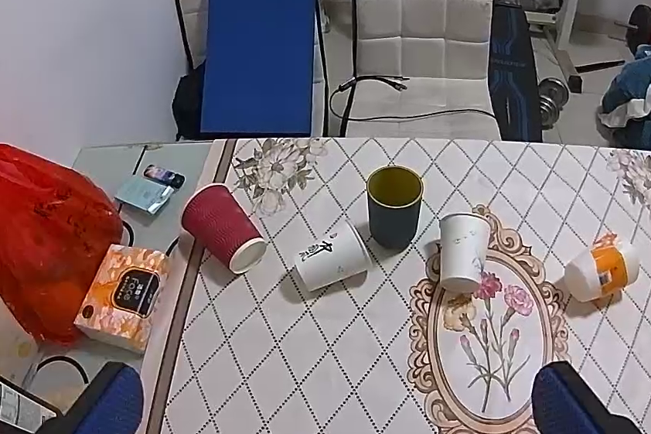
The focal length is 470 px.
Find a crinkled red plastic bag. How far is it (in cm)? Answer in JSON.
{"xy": [38, 228], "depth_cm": 55.5}
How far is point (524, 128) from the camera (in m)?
1.670
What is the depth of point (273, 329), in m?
0.610
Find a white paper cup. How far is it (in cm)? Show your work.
Position in the image: (339, 256)
Edges: (298, 275), (362, 241)
Apparent size = sqrt((362 - 298)**2 + (275 - 241)**2) = 72 px
True size ~ 9.3 cm
Distance from the camera = focal length * true size / apparent size = 470 * 9.3 / 72 = 60.7 cm
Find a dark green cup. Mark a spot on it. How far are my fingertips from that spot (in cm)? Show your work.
Where the fingertips would meet: at (335, 348), depth ~ 13.1 cm
Dark green cup: at (394, 190), depth ~ 62.7 cm
Forward = object depth - fingertip depth = 62.7 - 13.1 = 49.6 cm
Right of the fingertips ~ 7.8 cm
Down from the fingertips ~ -8.1 cm
Total distance = sqrt(forward**2 + right**2 + down**2) = sqrt(49.6**2 + 7.8**2 + (-8.1)**2) = 50.9 cm
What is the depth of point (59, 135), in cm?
79.1
